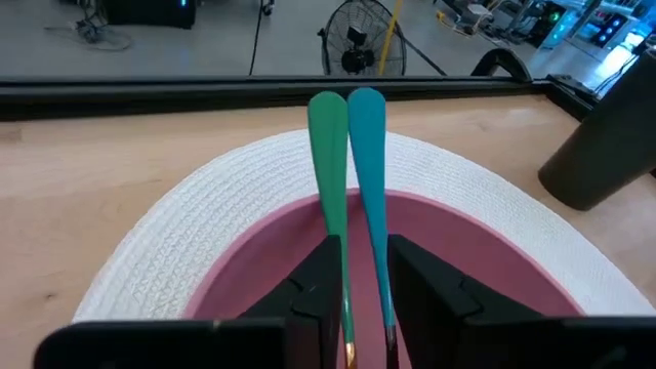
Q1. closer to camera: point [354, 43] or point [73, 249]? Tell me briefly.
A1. Closer: point [73, 249]

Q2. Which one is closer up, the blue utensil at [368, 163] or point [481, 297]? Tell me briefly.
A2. Looks like point [481, 297].

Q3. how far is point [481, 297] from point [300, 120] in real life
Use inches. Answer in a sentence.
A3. It's about 9.9 in.

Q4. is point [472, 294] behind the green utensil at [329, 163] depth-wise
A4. no

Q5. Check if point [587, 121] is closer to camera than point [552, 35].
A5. yes

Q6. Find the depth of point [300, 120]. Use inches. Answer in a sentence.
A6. Its depth is about 11.6 in.

